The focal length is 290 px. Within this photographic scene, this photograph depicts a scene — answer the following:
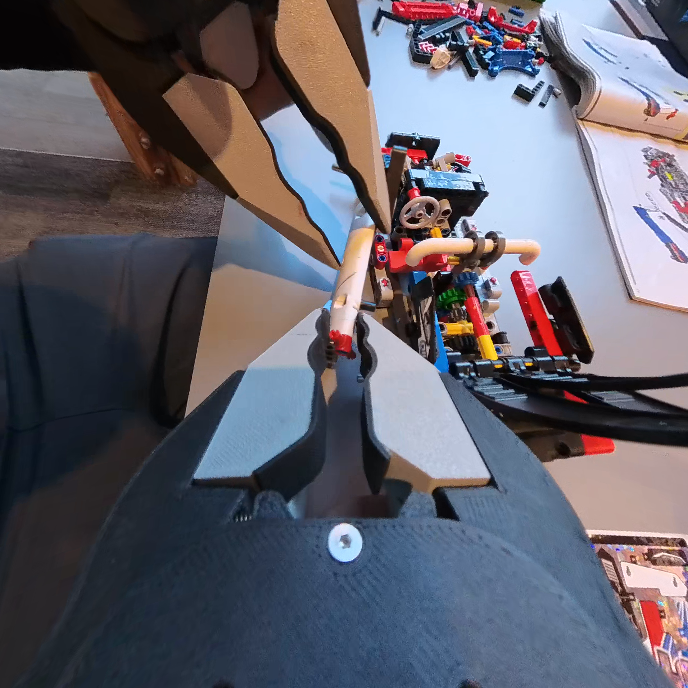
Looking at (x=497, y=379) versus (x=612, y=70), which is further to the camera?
(x=612, y=70)

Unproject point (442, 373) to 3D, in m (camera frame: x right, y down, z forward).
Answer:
(0.032, 0.010, 0.095)

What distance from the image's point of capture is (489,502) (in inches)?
2.37

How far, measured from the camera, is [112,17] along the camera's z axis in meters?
0.093

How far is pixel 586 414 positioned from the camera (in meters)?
0.095

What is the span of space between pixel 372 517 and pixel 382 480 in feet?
0.320

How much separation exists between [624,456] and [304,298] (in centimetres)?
23.3

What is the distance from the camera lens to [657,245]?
26.9cm

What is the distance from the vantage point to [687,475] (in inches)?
7.43

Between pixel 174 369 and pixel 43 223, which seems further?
pixel 43 223

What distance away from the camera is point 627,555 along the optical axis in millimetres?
164

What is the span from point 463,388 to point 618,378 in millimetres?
70

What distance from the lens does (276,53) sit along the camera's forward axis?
110 millimetres

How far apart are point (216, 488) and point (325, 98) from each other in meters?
0.146

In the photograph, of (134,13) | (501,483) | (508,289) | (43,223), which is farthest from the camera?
(43,223)

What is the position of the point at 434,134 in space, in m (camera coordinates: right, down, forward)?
(0.091, -0.211, 0.291)

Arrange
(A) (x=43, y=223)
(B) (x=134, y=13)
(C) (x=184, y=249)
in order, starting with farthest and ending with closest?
1. (A) (x=43, y=223)
2. (C) (x=184, y=249)
3. (B) (x=134, y=13)

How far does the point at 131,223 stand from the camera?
0.986 m

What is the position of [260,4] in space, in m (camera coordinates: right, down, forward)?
(-0.033, -0.133, 0.113)

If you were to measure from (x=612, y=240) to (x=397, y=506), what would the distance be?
30.7 cm

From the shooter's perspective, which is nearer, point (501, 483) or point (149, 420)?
point (501, 483)

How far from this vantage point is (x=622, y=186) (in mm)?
297

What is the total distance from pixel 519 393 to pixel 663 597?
16.1 centimetres
